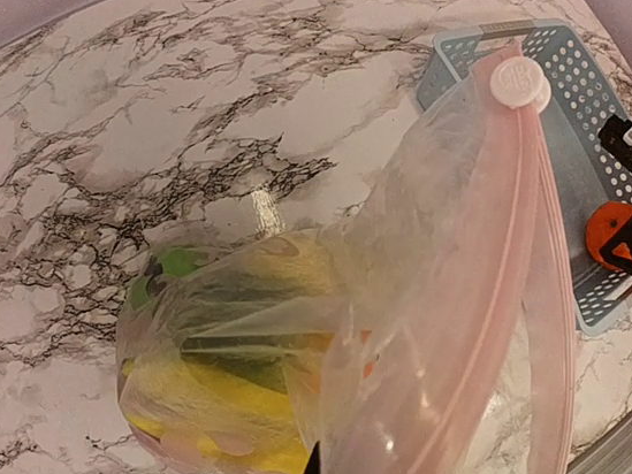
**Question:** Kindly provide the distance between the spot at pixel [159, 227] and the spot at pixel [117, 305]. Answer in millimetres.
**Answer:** 78 millimeters.

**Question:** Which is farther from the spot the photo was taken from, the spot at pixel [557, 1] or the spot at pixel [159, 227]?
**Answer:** The spot at pixel [557, 1].

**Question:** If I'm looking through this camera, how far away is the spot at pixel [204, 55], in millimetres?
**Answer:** 370 millimeters.

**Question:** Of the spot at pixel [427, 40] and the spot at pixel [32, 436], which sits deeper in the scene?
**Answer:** The spot at pixel [427, 40].

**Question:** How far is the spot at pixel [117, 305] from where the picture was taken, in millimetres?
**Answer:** 305 millimeters.

